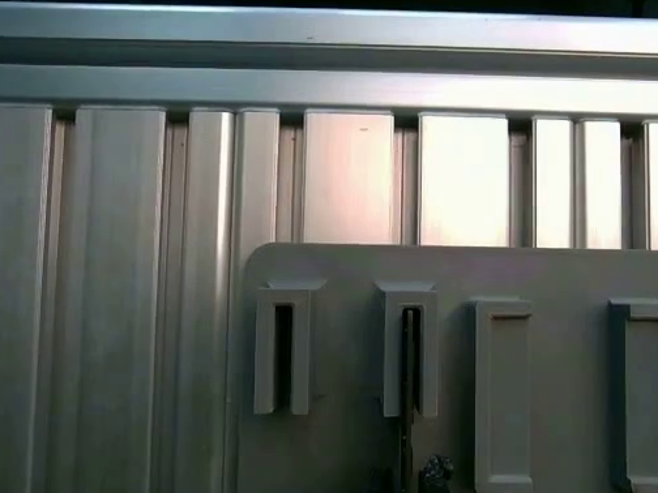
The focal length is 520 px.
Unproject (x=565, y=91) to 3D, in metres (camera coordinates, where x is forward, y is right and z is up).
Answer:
(0.175, 0.082, 0.054)

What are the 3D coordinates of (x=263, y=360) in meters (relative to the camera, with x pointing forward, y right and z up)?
(0.147, -0.018, -0.032)

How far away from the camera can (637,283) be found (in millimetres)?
164

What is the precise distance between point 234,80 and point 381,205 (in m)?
0.066

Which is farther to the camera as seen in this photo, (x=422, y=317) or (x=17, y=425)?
(x=17, y=425)

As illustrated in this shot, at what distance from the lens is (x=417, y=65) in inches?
7.05

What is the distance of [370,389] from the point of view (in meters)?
0.165

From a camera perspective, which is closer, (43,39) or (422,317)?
(422,317)

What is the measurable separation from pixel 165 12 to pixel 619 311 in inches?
7.09

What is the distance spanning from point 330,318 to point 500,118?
0.294ft

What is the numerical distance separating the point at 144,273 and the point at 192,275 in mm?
16

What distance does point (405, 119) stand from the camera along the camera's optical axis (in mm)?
178

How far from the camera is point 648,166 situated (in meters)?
0.173

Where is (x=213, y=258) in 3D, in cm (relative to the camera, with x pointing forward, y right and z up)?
(17.5, -3.8, -0.4)

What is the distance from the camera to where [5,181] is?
179 mm

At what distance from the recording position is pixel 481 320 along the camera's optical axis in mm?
155

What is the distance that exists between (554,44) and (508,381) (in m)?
0.116

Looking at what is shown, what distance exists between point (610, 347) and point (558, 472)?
0.044 meters

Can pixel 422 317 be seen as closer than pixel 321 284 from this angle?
Yes

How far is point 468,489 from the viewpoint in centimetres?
16.2

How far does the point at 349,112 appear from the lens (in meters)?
0.177
